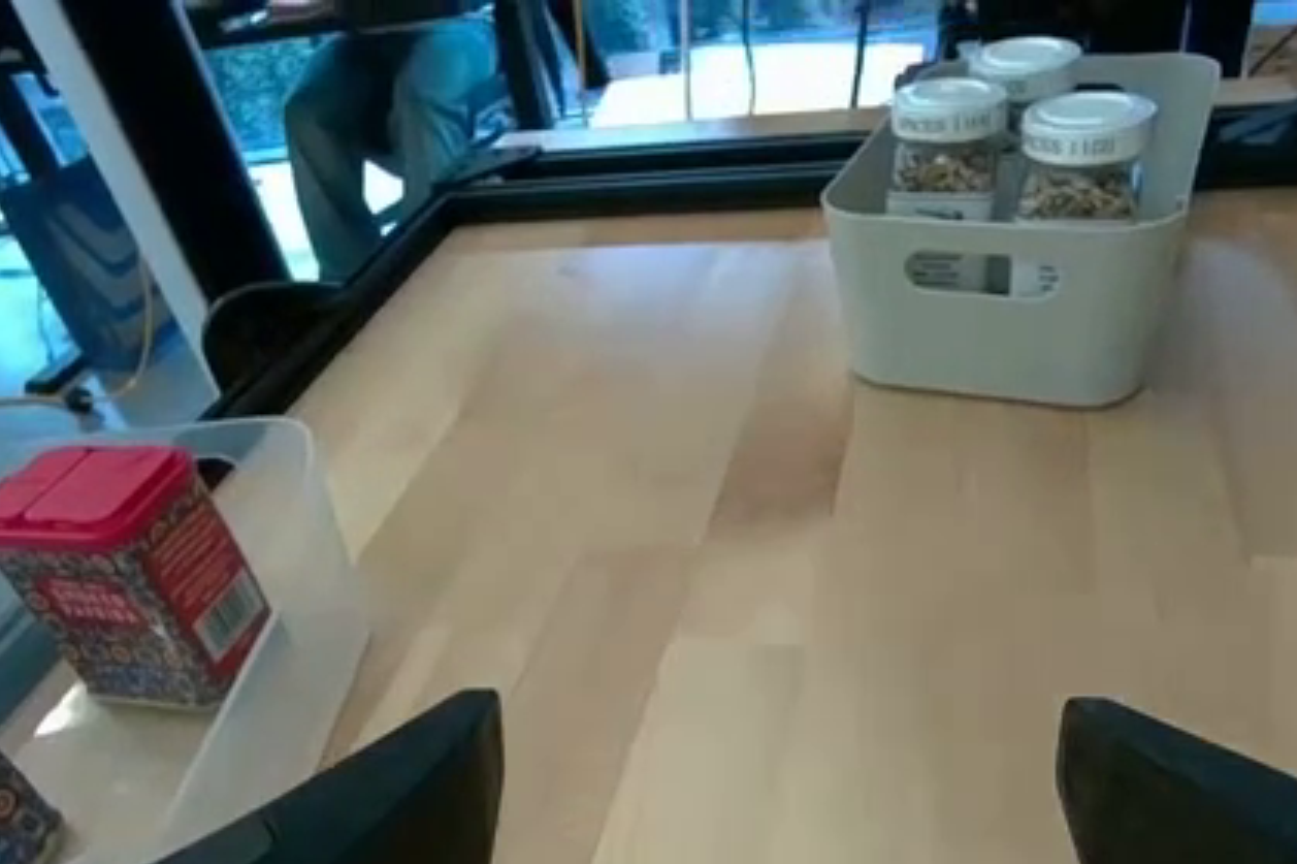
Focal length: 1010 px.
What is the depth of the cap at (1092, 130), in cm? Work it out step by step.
Real span ~ 4.2 cm
Edge pixels: (1023, 130), (1149, 130)
Span in the image = 1149 - 1023 = 126 px
Distance from the camera = focal length * real span / span in the image = 1010 * 4.2 / 126 = 33.7 cm
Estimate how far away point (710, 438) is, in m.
0.434
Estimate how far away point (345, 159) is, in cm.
250.5
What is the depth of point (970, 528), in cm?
36.4
